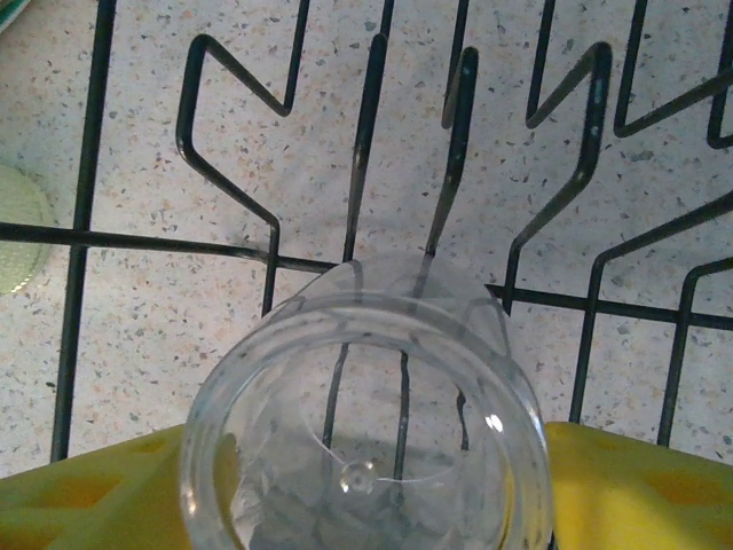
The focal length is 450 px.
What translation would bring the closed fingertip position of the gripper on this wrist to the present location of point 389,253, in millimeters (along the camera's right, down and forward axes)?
(7, -44, 73)

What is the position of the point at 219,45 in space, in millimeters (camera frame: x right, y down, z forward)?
(-31, -49, 94)

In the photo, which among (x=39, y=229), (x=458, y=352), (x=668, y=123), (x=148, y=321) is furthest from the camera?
(x=148, y=321)

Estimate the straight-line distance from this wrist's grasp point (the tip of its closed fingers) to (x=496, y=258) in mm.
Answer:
93

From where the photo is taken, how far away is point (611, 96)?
15.6 cm

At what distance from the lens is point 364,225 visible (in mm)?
169

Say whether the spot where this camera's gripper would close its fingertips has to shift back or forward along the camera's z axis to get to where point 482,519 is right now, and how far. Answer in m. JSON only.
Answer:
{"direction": "back", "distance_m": 0.017}

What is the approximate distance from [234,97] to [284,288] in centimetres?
7.7

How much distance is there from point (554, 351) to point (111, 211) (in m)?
0.182

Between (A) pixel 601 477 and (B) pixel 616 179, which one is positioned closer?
(A) pixel 601 477

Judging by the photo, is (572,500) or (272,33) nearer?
(572,500)

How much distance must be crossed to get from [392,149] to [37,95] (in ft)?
0.499

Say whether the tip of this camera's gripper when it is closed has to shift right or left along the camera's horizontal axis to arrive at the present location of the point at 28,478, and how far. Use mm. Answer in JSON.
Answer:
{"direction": "left", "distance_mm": 54}

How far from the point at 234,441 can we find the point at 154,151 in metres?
0.145

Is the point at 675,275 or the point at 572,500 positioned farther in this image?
the point at 675,275

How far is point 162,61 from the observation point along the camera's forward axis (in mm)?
178

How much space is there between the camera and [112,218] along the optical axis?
7.20 inches

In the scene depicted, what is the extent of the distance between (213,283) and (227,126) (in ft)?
0.203

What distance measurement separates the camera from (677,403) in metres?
0.155

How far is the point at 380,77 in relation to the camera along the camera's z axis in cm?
8.5

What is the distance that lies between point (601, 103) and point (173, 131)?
159 millimetres

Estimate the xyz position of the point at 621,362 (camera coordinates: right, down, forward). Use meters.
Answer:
(0.090, 0.029, 0.157)

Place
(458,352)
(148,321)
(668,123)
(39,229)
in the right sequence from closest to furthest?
(458,352)
(39,229)
(668,123)
(148,321)

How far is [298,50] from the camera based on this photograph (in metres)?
0.170

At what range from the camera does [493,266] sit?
163mm

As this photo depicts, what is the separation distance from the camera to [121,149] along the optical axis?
182 millimetres

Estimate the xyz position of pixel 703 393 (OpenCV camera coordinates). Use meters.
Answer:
(0.116, 0.040, 0.154)
